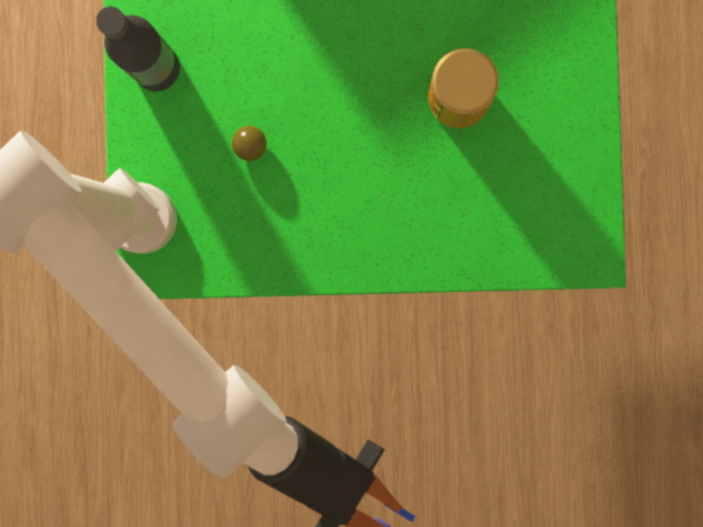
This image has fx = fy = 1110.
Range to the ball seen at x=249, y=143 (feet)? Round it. 4
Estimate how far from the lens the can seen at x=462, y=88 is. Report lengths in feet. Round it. 4
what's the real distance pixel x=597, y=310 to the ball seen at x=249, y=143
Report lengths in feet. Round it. 4
